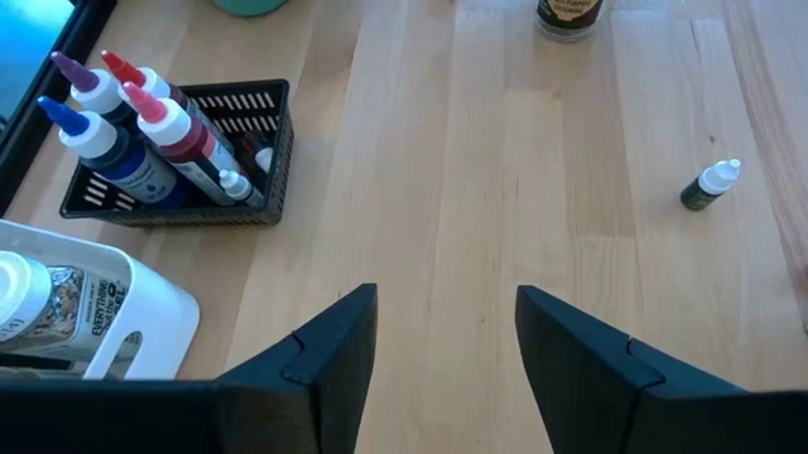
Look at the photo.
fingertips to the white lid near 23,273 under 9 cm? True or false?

False

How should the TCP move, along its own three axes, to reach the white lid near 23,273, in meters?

In the gripper's frame, the offset from the fingertips to the white lid near 23,273 is 0.196 m left, 0.030 m down and 0.079 m forward.

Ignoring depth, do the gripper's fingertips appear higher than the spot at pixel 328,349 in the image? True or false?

True.

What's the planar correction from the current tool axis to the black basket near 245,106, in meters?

The gripper should go 0.142 m left and 0.038 m up.

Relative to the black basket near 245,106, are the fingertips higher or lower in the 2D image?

In the 2D image, the fingertips appear lower than the black basket near 245,106.

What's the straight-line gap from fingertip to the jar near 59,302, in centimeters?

About 21.6 cm from the jar near 59,302.

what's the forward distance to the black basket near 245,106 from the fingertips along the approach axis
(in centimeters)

It's 24.7 cm.

